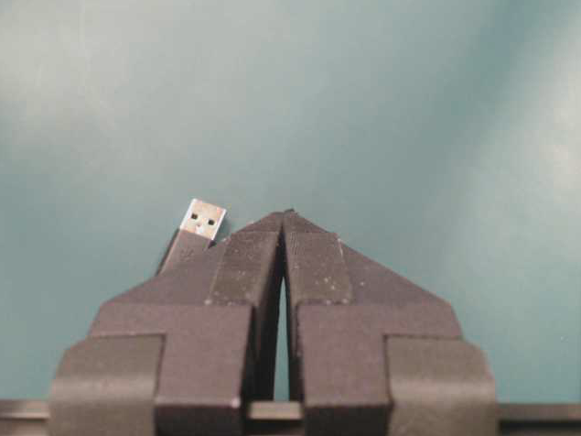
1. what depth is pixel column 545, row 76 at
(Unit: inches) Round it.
9 in
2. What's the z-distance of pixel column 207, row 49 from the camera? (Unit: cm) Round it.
21 cm
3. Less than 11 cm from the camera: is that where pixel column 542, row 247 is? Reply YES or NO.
NO
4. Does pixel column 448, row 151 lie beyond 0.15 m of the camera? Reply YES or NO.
YES
